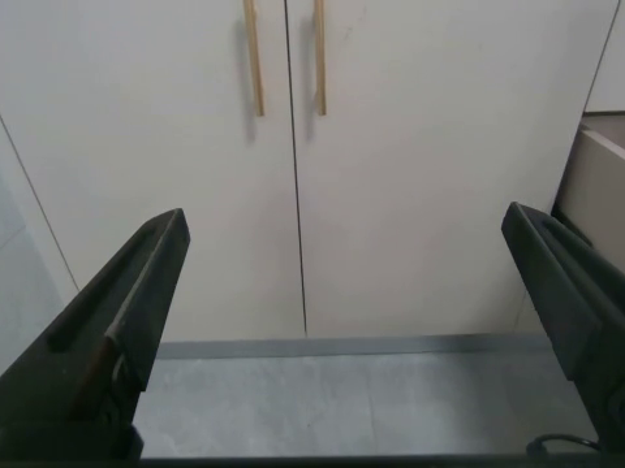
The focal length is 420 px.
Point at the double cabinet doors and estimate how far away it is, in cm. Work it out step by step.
Location: (422, 156)
Opposite edges: (25, 170), (561, 170)
Span in pixels = 561 - 25 = 536 px
Physical span ≈ 78.9 cm
Depth = focal length · physical span / span in pixels = 420 · 78.9 / 536 = 61.8 cm
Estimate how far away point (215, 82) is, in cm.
54.2
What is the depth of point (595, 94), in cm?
56.1
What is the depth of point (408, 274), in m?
0.738
